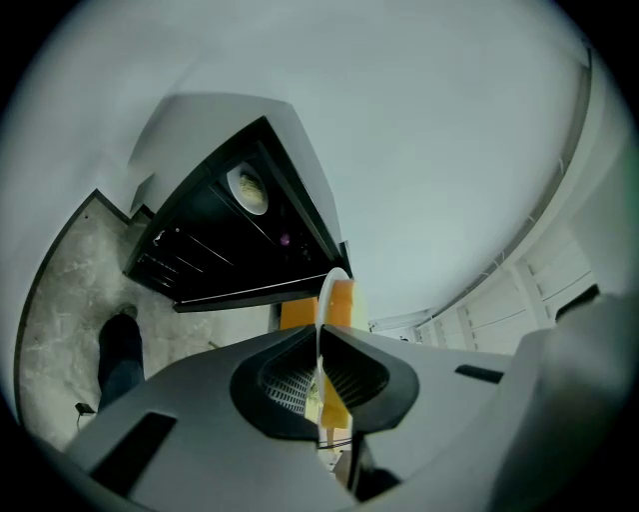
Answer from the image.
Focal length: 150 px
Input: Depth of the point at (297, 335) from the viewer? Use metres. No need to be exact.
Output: About 0.09 metres
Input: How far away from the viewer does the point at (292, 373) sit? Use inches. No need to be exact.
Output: About 3 inches
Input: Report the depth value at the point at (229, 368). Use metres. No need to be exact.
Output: About 0.05 metres
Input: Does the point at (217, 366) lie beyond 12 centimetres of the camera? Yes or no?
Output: No
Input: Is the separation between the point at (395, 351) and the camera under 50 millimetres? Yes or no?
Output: No
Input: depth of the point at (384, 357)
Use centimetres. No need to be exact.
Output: About 6 centimetres
